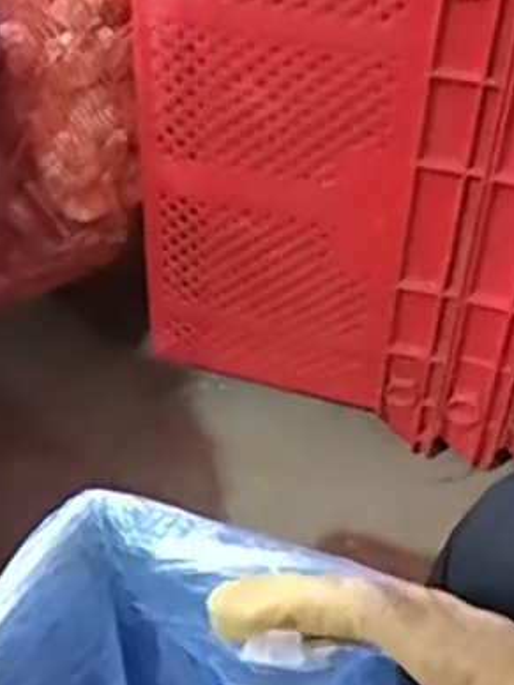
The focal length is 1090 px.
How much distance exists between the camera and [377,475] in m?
1.19

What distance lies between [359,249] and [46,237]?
1.056ft

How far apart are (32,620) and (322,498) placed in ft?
1.80

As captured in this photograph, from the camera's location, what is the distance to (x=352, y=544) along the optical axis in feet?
3.59

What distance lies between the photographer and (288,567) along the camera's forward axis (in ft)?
2.29

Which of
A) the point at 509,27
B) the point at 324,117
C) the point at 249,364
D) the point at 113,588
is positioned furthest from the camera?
the point at 249,364

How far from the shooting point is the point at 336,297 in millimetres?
1082

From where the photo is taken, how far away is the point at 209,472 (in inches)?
46.63

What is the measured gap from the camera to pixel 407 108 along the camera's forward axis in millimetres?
915

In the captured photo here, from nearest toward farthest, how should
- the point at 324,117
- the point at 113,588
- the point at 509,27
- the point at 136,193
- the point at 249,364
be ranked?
the point at 113,588
the point at 509,27
the point at 324,117
the point at 136,193
the point at 249,364

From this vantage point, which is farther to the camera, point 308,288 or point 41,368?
point 41,368

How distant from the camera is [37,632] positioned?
67.3 cm

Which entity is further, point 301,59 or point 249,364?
point 249,364

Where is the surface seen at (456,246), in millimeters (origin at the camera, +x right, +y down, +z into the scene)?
(183, -88, 998)

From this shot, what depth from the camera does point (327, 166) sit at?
0.97 metres

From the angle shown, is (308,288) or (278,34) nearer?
(278,34)

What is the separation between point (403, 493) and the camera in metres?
1.19

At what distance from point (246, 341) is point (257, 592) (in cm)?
80.2

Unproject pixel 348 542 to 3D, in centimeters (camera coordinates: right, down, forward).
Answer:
(9.2, 20.1, 109.4)

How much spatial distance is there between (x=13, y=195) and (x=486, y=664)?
0.82 meters

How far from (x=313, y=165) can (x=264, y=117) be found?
0.06m

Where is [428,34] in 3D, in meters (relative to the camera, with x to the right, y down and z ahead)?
(0.137, -0.246, 0.868)

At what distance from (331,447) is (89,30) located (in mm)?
505
